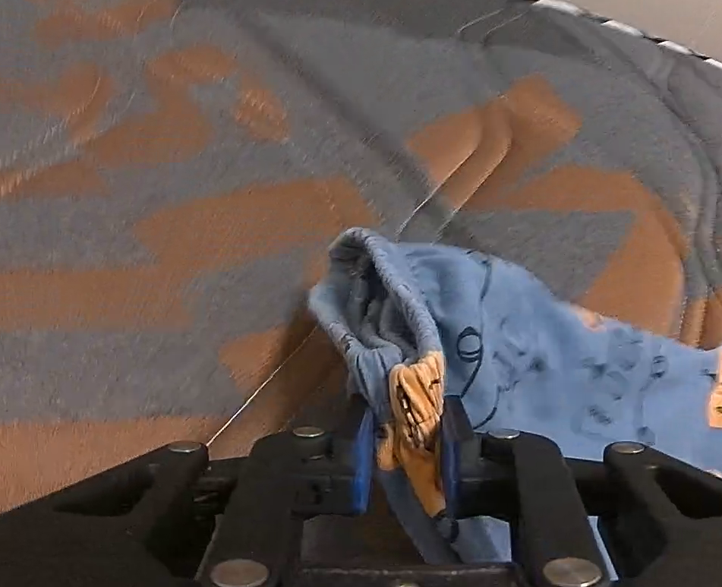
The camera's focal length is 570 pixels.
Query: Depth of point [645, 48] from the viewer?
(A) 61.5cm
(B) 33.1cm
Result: (A)
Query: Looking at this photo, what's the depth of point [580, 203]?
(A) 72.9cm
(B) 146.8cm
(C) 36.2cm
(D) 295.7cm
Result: (C)
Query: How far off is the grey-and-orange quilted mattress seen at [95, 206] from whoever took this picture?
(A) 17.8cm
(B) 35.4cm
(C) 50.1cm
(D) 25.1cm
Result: (D)
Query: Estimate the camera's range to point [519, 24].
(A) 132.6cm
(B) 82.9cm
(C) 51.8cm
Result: (C)
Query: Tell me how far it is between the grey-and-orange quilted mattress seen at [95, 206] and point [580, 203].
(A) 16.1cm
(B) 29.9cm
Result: (B)
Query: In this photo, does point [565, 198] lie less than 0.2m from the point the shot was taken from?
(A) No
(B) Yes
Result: (A)
